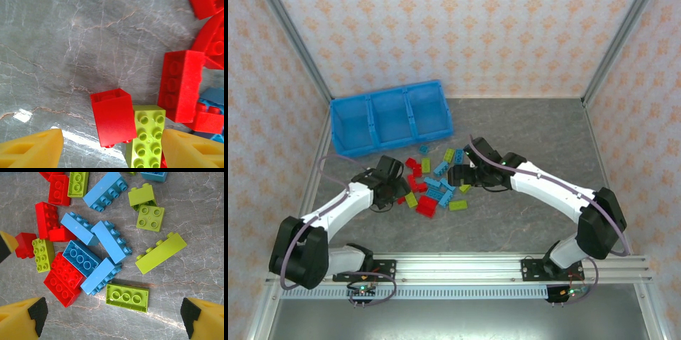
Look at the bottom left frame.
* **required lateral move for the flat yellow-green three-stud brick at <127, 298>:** right
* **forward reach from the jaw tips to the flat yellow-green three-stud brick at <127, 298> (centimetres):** 9.6
